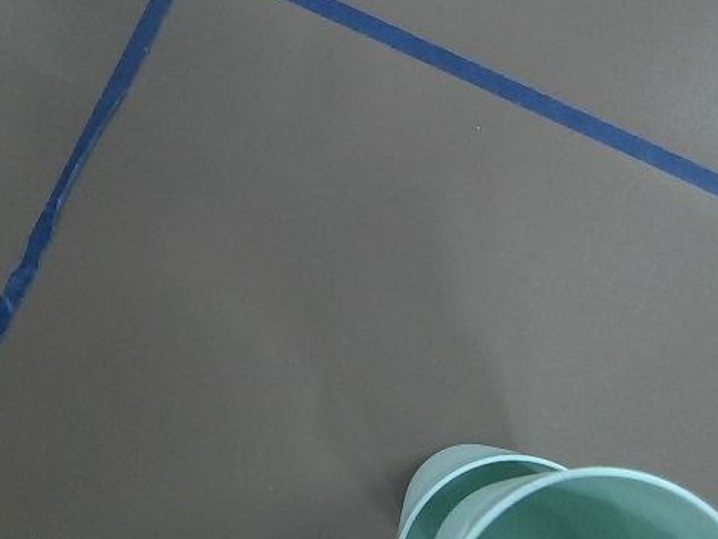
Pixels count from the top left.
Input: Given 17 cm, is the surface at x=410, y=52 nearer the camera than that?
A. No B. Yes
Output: A. No
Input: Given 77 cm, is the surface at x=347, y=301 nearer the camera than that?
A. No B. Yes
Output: B. Yes
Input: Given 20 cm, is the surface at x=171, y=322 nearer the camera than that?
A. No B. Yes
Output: A. No
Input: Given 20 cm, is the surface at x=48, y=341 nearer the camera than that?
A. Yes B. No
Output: B. No
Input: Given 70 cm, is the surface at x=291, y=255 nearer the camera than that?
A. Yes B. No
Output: A. Yes
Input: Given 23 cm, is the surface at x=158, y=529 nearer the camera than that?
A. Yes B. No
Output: B. No
